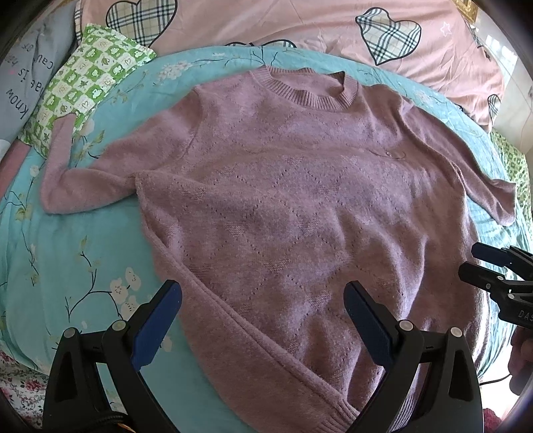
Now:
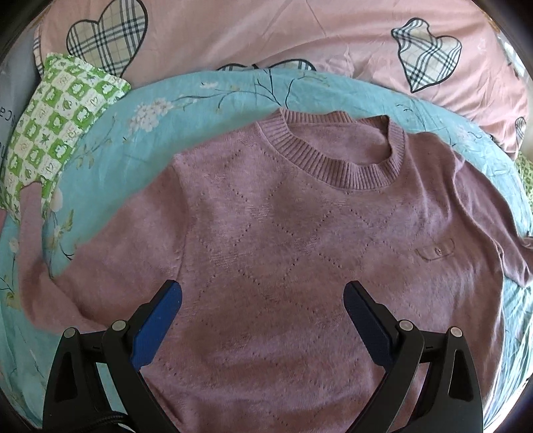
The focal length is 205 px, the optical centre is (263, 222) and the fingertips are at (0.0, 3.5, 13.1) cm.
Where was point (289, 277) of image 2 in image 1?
[266, 145]
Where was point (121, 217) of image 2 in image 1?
[150, 121]
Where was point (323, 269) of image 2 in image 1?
[290, 143]
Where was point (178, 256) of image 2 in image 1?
[191, 135]
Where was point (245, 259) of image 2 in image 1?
[237, 135]
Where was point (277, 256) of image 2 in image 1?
[258, 135]
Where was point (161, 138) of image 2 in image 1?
[183, 82]
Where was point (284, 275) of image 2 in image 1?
[262, 144]
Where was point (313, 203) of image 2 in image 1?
[284, 108]
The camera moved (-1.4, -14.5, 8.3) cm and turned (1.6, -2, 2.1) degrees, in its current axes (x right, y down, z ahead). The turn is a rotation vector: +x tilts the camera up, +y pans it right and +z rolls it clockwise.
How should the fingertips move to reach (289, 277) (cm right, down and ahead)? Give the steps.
Same point in image 1: (266, 145)
Lens distortion: small
Without the rotation = (266, 145) rotated by (-1.6, 2, -2.1) degrees = (270, 151)
Shift in y = 151 − 277 = -126 px
Pixels from centre = 151 − 222 = -71 px
Depth = (focal length × move down − pixels from centre × move ahead) ÷ shift = (205 × (-14.5) − (-71) × 8.3) ÷ (-126) = (-2972.5 − (-589.3)) ÷ (-126) = -2383.2 ÷ (-126) = 18.9 cm
Right of the camera ≈ 2.5 cm
Down from the camera ≈ 5.3 cm
From the fingertips = (right, down, depth) − fingertips = (2.5, 5.3, 18.9) − (0.0, 3.5, 13.1) = (2.5, 1.8, 5.8) cm
Would the fingertips close on that exact spot? no
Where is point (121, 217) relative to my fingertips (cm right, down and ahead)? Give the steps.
Same point in image 1: (150, 121)
Lens distortion: too large to triangulate
Depth by eye ≈ 20.3 cm
Right of the camera ≈ -17.1 cm
Down from the camera ≈ -0.6 cm
From the fingertips = (right, down, depth) − fingertips = (-17.1, -0.6, 20.3) − (0.0, 3.5, 13.1) = (-17.1, -4.1, 7.2) cm
Would the fingertips close on that exact spot? no
